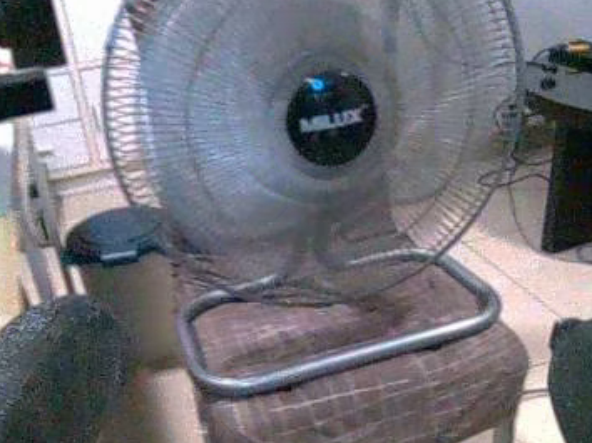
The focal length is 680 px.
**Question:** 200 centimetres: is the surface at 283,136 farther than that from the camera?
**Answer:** no

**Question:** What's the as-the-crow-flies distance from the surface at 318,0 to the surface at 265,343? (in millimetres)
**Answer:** Just about 392 millimetres.

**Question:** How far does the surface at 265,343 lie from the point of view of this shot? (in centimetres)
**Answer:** It's roughly 81.4 centimetres from the lens.

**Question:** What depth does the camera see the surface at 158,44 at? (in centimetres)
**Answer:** Close to 63.9 centimetres.

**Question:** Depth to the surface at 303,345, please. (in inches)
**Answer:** It's about 31.7 inches away.

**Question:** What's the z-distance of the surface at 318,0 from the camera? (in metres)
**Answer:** I'd say 0.647 metres.

